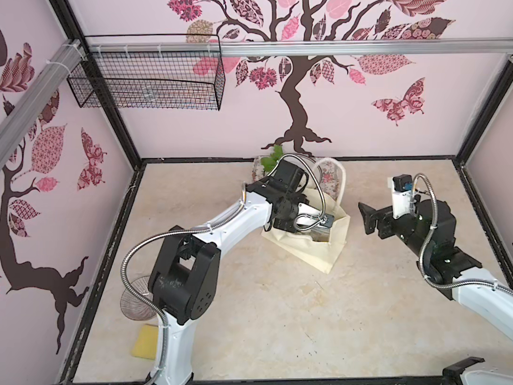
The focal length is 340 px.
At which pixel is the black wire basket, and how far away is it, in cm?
(113, 76), 97.7 cm
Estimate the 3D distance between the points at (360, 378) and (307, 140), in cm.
76.2
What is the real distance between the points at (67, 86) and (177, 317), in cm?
65.1
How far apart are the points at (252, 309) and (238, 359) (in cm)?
12.1
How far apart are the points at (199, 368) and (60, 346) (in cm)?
36.3
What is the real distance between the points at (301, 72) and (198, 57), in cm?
30.1
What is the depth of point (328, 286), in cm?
92.9
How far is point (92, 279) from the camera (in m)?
0.999
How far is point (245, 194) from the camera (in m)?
0.663
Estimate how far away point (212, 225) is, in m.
0.559
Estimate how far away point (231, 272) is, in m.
0.955
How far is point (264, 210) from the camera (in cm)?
66.1
